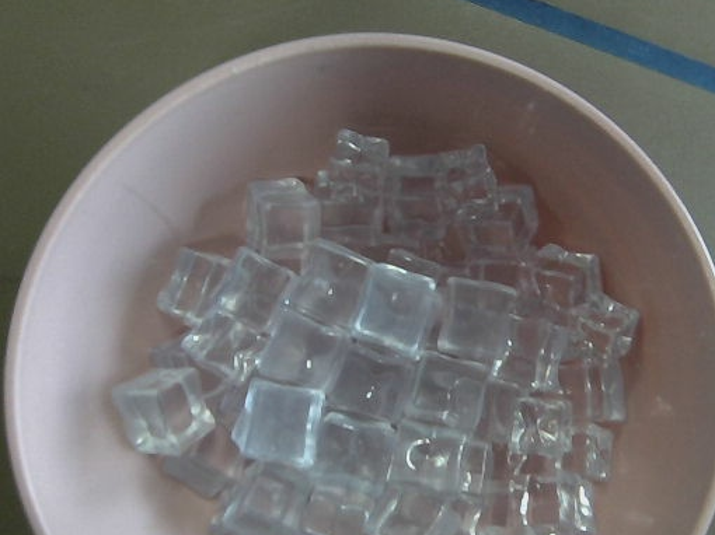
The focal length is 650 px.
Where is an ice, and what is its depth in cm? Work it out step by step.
Location: (160, 405)
Endpoints: (150, 372), (181, 453)
Apparent span = √((181 − 150)² + (453 − 372)²) = 87 px
Real span ≈ 2.9 cm
Distance = focal length × real span / apparent span = 650 × 2.9 / 87 = 21.7 cm
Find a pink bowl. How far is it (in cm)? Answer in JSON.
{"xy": [119, 528], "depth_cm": 20.6}
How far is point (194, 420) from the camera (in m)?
0.218
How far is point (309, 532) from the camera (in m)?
0.219
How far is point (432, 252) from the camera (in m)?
0.235
